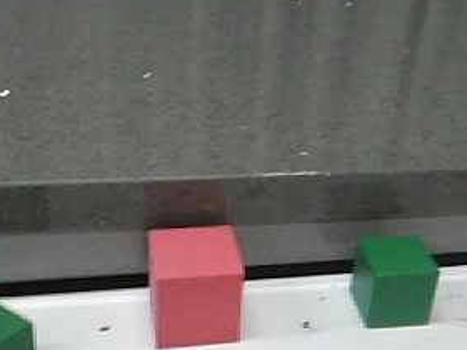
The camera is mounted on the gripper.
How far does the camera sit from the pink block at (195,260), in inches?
About 21.8 inches from the camera.
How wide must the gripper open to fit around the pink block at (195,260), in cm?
It measures about 6.1 centimetres.
